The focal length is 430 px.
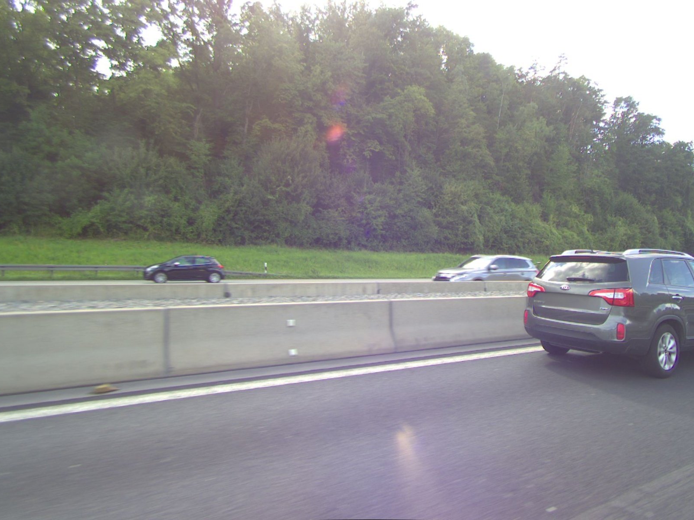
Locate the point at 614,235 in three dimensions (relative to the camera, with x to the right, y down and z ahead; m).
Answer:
(49.08, -4.22, 75.34)

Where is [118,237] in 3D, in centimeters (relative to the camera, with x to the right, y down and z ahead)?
(-1937, -181, 3765)

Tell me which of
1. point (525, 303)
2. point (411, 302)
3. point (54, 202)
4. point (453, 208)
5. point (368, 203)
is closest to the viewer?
point (525, 303)

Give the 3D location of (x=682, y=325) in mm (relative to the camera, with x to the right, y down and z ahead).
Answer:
(4829, 908, 5840)

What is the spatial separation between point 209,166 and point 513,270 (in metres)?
46.0

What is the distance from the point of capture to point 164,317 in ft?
18.9

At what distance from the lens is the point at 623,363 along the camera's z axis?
20.2ft

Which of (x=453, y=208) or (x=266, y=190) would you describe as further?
(x=453, y=208)

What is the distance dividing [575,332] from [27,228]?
42.4m

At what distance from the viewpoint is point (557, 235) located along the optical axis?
220 ft

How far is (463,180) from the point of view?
5971 centimetres

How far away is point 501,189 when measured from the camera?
72906mm

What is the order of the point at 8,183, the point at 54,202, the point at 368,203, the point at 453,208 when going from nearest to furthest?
the point at 8,183 → the point at 54,202 → the point at 368,203 → the point at 453,208

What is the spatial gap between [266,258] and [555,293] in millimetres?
31981

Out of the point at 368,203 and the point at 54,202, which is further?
the point at 368,203

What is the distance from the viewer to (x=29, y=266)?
23.6m

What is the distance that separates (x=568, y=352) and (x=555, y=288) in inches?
27.6

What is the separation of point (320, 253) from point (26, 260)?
20.8 m

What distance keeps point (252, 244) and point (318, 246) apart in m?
7.67

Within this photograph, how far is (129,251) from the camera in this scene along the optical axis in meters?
31.3

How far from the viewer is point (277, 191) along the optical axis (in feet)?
143

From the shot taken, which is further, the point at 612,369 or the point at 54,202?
the point at 54,202

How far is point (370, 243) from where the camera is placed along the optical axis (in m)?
49.2
